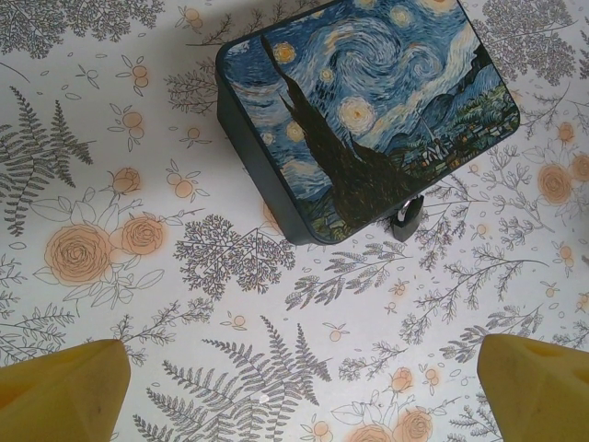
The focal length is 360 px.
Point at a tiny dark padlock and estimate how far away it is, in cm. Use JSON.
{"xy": [408, 219], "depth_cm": 26.4}
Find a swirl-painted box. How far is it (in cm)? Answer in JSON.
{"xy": [368, 110], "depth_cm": 21.5}
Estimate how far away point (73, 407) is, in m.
0.072
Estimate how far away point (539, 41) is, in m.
0.355
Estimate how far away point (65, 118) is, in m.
0.245
